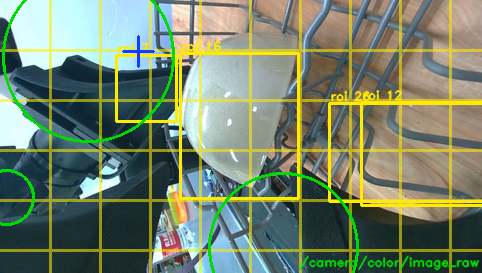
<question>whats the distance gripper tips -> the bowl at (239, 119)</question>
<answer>3.1 cm</answer>
